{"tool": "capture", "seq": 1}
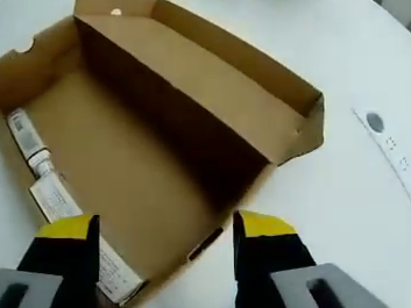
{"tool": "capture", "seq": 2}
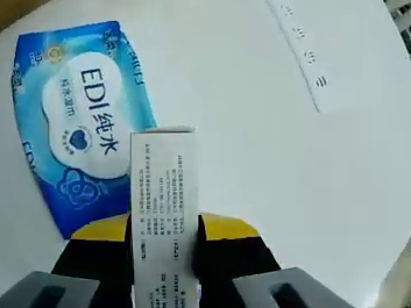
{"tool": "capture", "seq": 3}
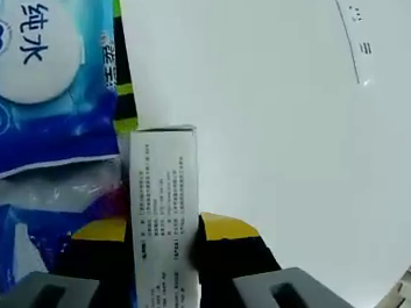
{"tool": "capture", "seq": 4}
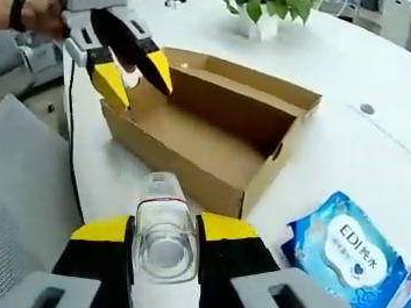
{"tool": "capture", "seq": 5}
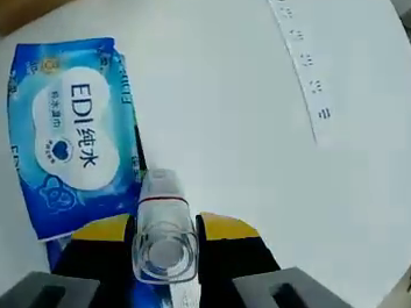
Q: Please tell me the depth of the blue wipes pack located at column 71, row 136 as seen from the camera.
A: The depth is 18.3 cm.
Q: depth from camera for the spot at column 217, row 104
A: Around 27.4 cm.
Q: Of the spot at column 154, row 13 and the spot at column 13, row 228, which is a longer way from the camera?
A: The farther one is the spot at column 154, row 13.
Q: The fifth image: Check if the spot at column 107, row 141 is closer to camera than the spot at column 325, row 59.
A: Yes
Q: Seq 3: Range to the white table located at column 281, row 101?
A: Close to 18.5 cm.
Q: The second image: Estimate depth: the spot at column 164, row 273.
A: 9.4 cm from the camera.
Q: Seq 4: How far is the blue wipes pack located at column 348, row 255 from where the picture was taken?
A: Its depth is about 23.7 cm.
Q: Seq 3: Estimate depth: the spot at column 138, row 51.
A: Approximately 14.5 cm.
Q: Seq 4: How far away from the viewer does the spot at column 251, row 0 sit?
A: Estimated at 56.8 cm.
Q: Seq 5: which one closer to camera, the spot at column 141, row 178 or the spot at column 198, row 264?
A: It's the spot at column 198, row 264.
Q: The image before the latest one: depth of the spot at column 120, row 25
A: 22.7 cm.
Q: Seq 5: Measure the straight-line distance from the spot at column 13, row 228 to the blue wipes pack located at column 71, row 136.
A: 13.1 cm or so.
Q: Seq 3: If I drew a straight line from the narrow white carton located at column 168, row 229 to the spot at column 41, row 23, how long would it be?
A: Approximately 11.6 cm.
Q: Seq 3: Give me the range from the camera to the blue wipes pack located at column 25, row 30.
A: 8.6 cm or so.
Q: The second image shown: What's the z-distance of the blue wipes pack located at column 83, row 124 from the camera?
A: Roughly 17.5 cm from the viewpoint.
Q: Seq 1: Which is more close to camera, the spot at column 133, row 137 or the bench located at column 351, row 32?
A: The nearer one is the spot at column 133, row 137.
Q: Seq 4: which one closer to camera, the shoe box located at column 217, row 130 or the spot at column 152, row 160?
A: The spot at column 152, row 160 is closer to the camera.
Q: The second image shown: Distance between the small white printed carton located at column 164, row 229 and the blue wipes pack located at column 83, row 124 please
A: About 12.4 cm.
